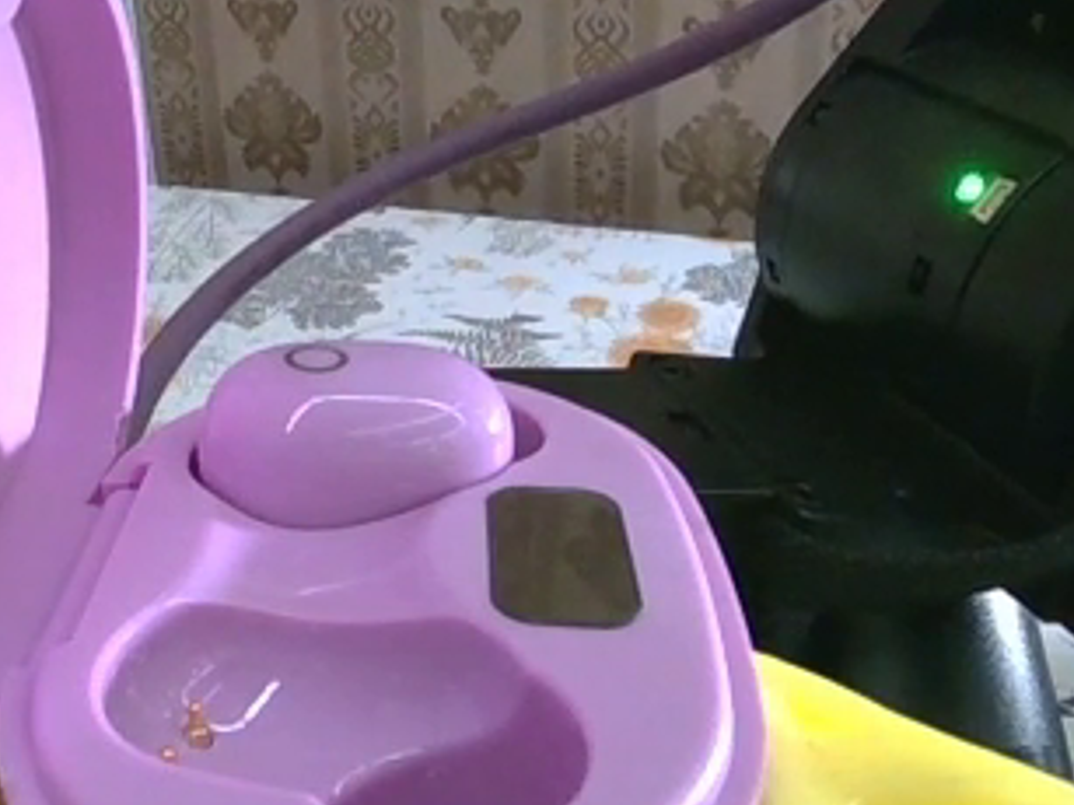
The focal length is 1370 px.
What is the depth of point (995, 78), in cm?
19.8
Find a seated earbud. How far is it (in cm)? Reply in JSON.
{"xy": [355, 428], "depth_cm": 8.7}
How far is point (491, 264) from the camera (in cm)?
72.4
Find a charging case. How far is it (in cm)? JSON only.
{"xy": [390, 768], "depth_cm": 6.8}
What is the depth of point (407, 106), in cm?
83.7
